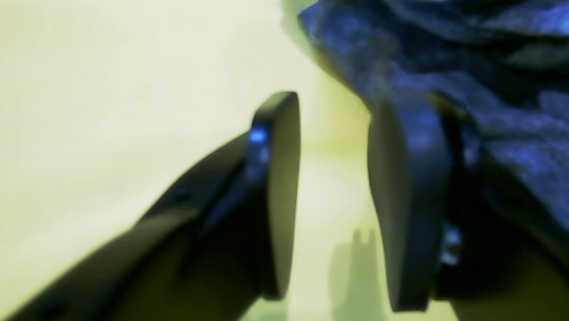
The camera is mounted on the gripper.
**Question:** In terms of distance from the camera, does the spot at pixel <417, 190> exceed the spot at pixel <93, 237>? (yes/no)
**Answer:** no

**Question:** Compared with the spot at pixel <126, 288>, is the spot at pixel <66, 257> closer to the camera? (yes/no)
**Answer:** no

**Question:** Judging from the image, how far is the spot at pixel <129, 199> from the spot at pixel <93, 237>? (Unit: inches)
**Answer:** 0.7

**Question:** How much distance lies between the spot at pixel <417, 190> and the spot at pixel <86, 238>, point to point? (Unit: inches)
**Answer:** 5.7

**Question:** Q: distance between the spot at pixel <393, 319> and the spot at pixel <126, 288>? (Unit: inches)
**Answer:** 5.6

